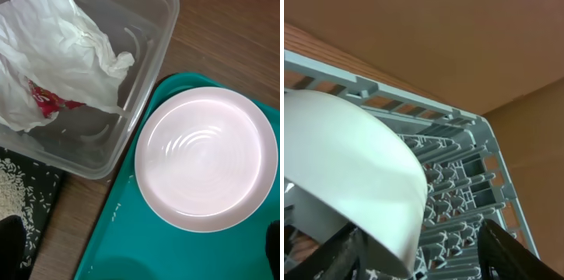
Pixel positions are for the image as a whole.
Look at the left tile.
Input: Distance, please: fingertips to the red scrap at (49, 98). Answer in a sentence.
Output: It's 21 cm.
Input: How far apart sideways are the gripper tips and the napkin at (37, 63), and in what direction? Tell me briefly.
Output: 11 cm to the left, approximately.
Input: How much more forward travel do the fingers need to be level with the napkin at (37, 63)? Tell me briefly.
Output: The napkin at (37, 63): 19 cm.
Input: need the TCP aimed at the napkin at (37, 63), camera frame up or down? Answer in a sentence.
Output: Shift up, then it points at the napkin at (37, 63).
